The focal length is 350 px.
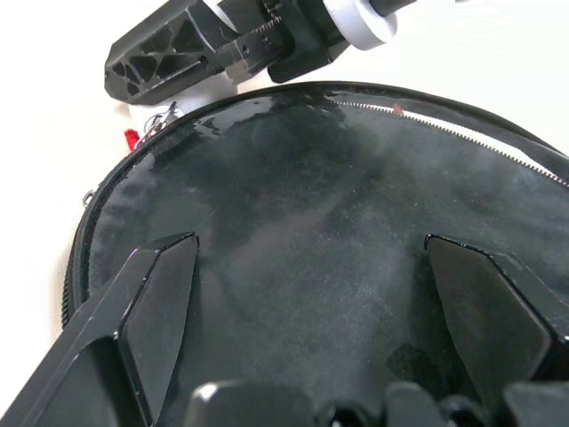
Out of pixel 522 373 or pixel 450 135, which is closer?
pixel 522 373

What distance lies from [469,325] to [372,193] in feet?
0.187

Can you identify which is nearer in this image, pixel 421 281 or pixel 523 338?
pixel 523 338

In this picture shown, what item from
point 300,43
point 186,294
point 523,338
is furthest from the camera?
point 300,43

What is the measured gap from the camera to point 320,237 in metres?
0.113

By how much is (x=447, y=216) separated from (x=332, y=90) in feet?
0.260

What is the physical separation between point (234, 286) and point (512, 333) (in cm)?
6.8

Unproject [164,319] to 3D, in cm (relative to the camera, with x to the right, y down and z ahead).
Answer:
(-2.6, 2.2, 7.4)

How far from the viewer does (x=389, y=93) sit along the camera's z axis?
158 mm

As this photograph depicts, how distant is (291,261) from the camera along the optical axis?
107mm

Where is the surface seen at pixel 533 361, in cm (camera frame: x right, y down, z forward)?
(4.4, 2.6, 6.1)

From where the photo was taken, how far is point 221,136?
0.140 meters

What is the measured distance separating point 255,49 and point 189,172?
5.0cm

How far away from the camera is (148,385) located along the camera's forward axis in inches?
2.55

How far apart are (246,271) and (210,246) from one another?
0.048ft

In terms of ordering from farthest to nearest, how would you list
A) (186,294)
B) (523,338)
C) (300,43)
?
(300,43), (186,294), (523,338)

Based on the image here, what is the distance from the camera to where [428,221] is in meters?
0.116

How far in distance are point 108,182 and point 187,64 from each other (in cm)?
5.2

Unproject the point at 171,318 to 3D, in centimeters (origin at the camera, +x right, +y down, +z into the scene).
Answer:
(-2.6, 2.3, 7.9)

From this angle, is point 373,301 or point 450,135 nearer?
point 373,301

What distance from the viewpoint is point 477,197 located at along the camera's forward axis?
4.83 inches

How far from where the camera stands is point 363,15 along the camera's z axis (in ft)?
0.344

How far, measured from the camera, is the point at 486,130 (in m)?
0.145
